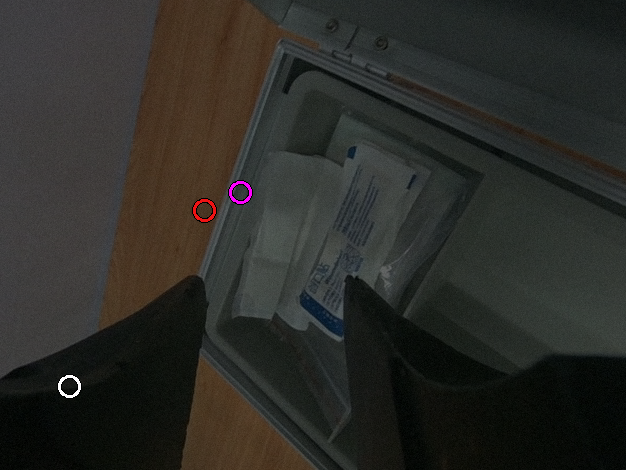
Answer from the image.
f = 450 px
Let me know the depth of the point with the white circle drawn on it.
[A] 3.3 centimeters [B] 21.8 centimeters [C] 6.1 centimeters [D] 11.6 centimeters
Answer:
C
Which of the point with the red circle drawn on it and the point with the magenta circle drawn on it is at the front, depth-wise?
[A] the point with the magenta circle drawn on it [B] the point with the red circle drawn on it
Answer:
A
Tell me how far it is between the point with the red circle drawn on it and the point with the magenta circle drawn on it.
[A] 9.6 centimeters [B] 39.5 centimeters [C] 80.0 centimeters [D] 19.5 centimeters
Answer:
D
